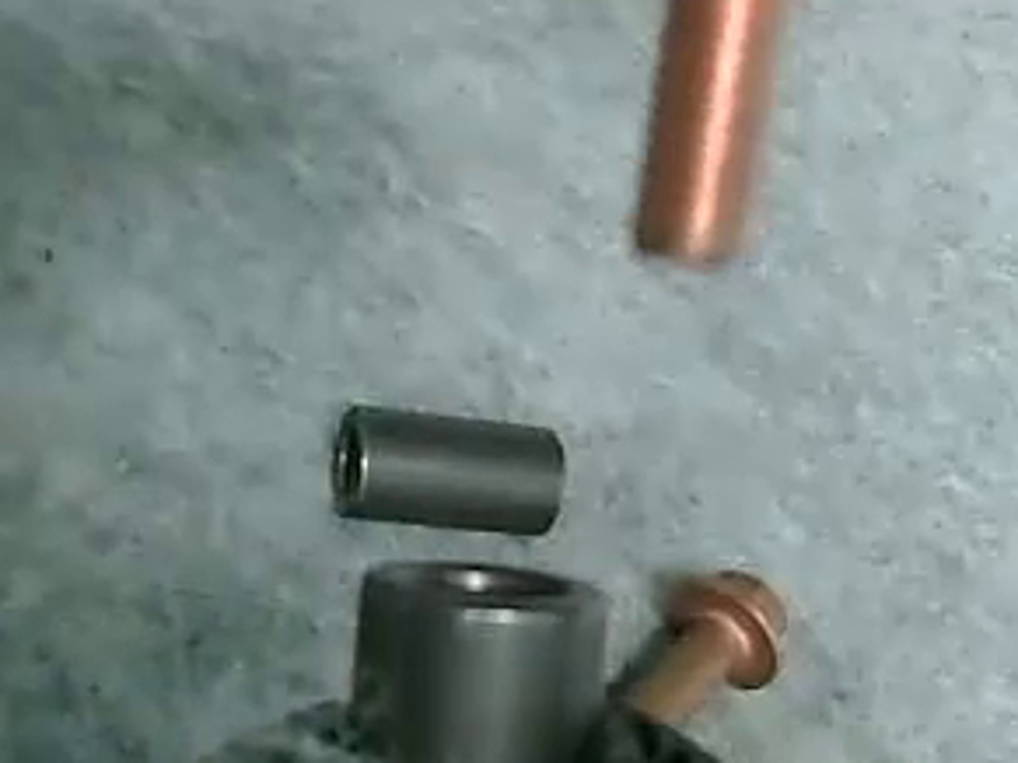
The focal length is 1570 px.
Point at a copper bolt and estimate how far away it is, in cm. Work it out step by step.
Position in the image: (729, 617)
Edges: (673, 635), (772, 679)
Size in pixels = √((772 − 673)² + (679 − 635)²) = 108 px
Real size ≈ 1.7 cm
Depth = focal length × real size / size in pixels = 1570 × 1.7 / 108 = 24.7 cm
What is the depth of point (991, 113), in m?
0.394
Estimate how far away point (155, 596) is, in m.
0.216
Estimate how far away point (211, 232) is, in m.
0.262
